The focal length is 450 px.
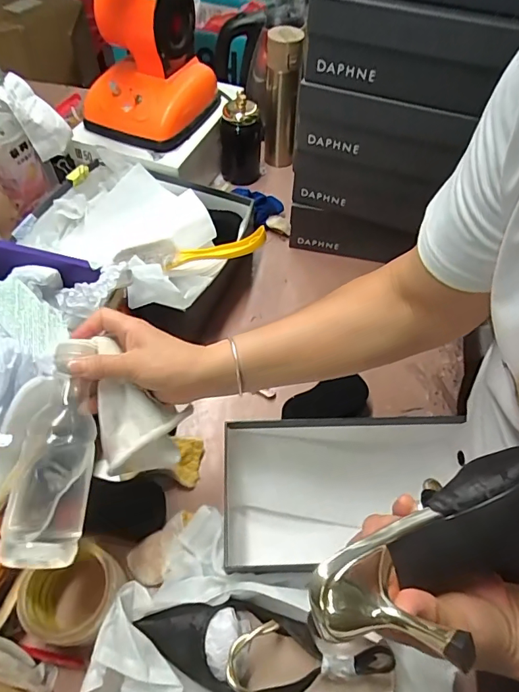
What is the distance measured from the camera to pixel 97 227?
0.749m

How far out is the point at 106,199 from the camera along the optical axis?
76.0 centimetres

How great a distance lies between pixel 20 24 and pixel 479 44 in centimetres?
134.9

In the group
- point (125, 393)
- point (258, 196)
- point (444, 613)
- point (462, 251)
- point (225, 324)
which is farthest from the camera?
point (258, 196)

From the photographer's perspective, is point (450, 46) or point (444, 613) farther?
point (450, 46)

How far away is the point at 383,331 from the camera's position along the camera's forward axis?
0.409 meters

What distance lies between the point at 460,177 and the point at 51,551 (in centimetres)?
41.6

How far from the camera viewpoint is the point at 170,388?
1.344ft

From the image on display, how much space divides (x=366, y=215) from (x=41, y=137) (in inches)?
20.19

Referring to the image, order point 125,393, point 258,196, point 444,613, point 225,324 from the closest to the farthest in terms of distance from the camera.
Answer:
point 444,613
point 125,393
point 225,324
point 258,196

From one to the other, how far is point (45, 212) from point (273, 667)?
687mm

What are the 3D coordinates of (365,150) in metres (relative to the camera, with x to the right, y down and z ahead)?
(0.145, -0.268, 0.624)

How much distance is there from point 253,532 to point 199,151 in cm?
64.2

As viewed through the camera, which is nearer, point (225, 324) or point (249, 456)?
point (249, 456)

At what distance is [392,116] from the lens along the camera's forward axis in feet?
1.892

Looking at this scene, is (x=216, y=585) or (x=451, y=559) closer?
(x=451, y=559)

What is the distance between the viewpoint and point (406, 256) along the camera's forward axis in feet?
1.354

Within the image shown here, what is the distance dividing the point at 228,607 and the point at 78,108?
87.3 centimetres

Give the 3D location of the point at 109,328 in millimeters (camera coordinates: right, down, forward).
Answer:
(-141, -16, 426)

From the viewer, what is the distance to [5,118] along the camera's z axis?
66.1 cm

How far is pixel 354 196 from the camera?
68.8 cm

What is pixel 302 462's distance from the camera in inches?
22.36

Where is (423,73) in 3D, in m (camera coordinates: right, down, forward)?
(0.201, -0.334, 0.557)
